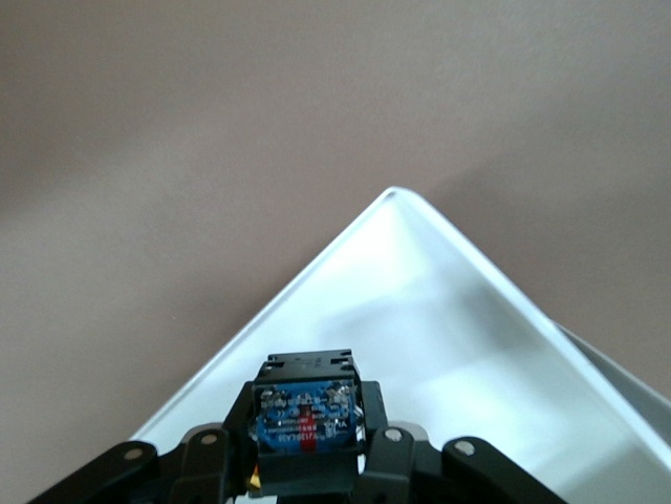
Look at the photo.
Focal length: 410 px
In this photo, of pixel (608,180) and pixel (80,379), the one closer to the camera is pixel (608,180).
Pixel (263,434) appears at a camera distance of 12.3 cm.
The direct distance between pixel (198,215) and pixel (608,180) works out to 26.6 cm.
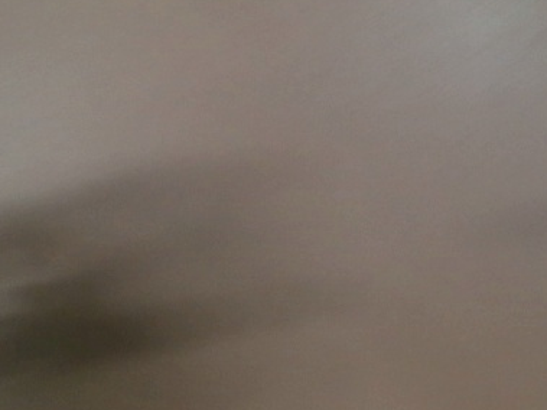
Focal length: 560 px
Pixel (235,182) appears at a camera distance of 40.8 cm.
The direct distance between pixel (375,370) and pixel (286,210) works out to 14.5 cm.
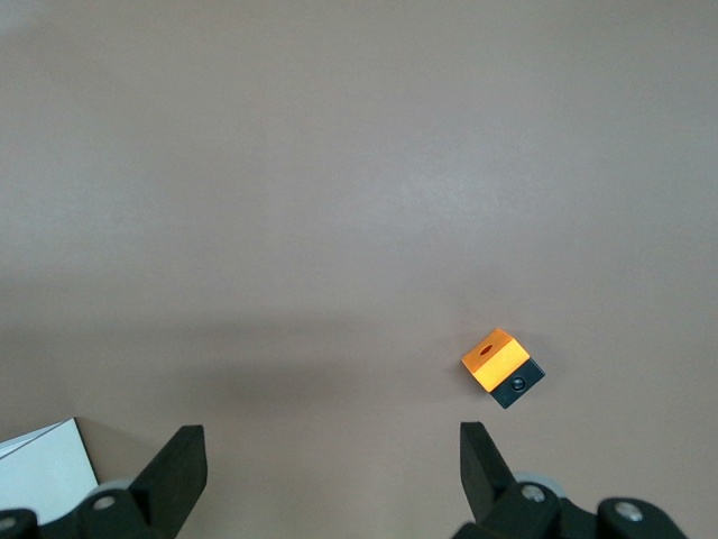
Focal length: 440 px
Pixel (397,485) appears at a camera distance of 64.9 cm.
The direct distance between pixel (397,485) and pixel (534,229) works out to 42.8 cm.
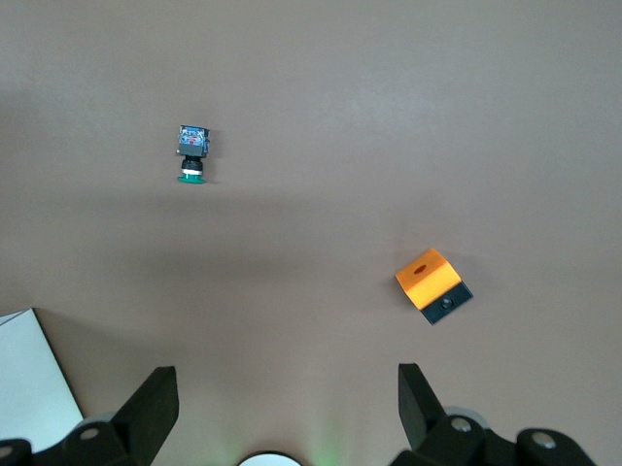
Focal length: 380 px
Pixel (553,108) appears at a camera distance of 52.3 cm.
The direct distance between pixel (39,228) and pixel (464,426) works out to 66.6 cm.
